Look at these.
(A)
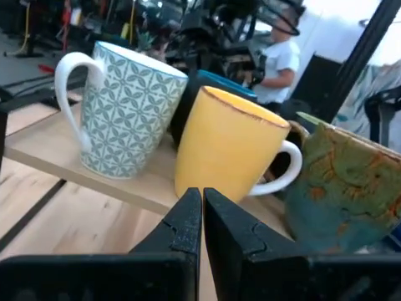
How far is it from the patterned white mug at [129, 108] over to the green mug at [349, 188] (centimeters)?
About 20.1 centimetres apart.
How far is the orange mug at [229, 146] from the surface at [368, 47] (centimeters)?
Around 68.2 centimetres.
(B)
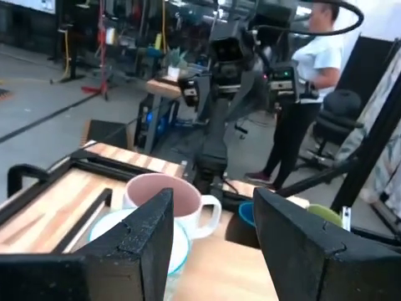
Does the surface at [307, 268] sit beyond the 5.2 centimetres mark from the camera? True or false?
True
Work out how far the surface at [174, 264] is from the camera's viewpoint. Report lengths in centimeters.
Somewhere near 21.7 centimetres.
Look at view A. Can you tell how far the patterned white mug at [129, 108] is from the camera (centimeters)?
It's 22.3 centimetres away.
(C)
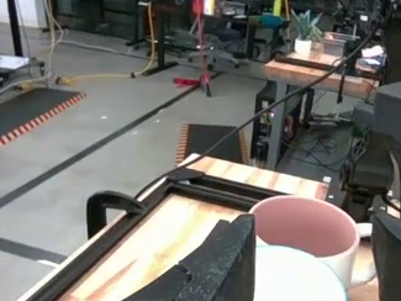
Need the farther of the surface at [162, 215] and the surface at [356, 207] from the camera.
The surface at [162, 215] is the more distant one.
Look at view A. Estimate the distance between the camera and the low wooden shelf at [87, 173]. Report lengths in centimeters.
Around 25.0 centimetres.
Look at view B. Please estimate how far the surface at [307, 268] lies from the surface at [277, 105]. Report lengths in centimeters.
Best guess: 37.2 centimetres.
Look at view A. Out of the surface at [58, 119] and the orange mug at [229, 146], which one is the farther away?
It's the surface at [58, 119].
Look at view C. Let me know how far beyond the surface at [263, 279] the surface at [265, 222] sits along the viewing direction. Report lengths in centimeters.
It's 9.6 centimetres deeper.
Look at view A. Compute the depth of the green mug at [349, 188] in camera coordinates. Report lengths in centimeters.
Roughly 24.5 centimetres from the viewpoint.
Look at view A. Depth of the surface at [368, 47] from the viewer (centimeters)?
The surface at [368, 47] sits about 72.4 centimetres away.
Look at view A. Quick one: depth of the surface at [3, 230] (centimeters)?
33.4 centimetres from the camera.
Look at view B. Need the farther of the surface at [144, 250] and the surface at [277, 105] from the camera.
The surface at [277, 105], I'd say.
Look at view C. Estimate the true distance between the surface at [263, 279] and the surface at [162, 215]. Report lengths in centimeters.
Looks like 58.6 centimetres.
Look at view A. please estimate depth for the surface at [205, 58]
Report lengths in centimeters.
Depth: 48.6 centimetres.
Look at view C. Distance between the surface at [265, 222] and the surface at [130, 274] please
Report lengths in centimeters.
Roughly 38.3 centimetres.
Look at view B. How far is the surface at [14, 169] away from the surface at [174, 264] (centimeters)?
They're about 63.3 centimetres apart.
